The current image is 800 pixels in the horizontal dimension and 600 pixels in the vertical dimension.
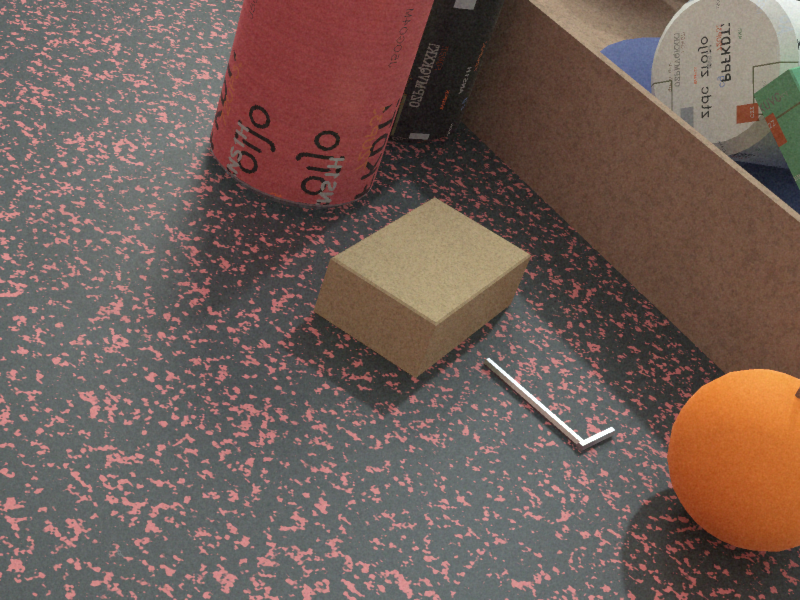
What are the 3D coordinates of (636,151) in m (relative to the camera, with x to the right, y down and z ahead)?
(0.103, -0.065, 0.601)

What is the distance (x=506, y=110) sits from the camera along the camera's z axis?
0.67 meters

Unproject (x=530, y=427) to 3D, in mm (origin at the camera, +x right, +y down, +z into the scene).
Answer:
(48, 47, 508)

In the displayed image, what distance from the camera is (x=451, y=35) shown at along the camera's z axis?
2.034ft

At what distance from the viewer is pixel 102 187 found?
1.810 ft

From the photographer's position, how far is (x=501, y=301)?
0.55 meters

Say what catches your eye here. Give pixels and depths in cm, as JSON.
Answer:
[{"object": "box", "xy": [421, 285], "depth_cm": 51.3}]

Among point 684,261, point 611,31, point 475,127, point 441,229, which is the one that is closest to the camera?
point 441,229

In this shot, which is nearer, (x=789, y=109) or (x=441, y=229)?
(x=441, y=229)

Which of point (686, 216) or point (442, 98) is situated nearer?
point (686, 216)

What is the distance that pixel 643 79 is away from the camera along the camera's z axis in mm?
768

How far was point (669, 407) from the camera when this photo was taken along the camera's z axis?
0.54 metres

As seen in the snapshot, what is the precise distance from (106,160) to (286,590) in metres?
0.23

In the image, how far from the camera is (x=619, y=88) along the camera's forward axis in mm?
604

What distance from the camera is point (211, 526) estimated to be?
421mm

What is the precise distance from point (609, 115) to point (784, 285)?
11.6cm

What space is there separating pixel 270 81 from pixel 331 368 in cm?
12.5

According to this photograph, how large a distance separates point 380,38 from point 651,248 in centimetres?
15.5
